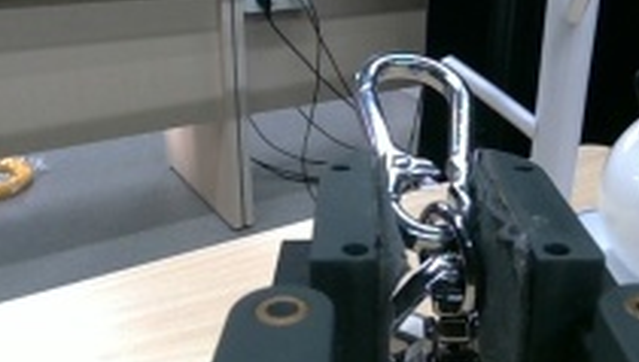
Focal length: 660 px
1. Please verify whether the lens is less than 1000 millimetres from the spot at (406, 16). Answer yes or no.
no
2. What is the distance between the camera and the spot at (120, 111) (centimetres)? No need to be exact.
Somewhere near 160 centimetres.
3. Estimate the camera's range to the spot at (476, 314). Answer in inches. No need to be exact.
It's roughly 4 inches from the lens.
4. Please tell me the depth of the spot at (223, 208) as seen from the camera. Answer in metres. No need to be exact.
The camera is 1.92 metres from the spot at (223, 208).
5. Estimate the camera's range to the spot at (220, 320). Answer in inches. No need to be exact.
Looks like 15 inches.
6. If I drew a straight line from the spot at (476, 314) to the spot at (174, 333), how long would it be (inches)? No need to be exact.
About 12 inches apart.
